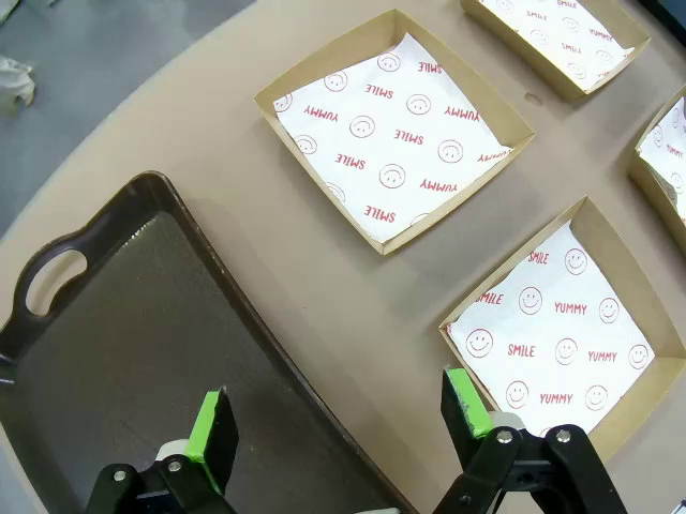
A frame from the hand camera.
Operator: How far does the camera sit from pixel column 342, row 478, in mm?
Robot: 225
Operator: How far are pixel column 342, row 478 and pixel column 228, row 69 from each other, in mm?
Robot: 324
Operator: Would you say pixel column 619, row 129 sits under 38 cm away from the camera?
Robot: Yes
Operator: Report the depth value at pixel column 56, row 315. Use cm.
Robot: 26.9
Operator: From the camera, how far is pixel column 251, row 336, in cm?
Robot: 24.6
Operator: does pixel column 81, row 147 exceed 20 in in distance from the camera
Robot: No
